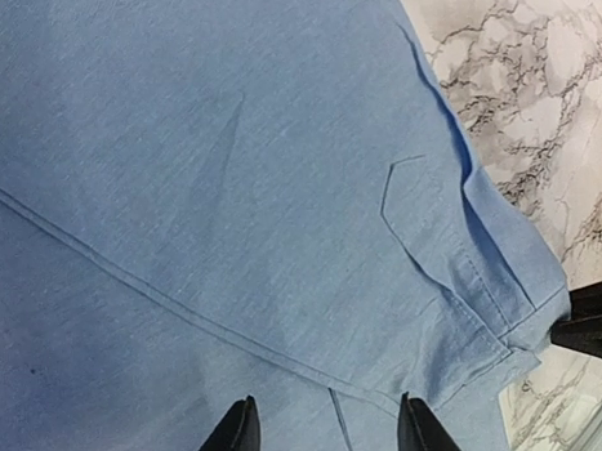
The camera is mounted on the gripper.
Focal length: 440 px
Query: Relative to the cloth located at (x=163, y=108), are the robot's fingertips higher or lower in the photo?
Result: lower
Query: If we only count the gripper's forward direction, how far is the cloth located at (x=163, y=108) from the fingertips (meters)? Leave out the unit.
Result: 0.06
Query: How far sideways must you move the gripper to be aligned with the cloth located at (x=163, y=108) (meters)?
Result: 0.05 to the left
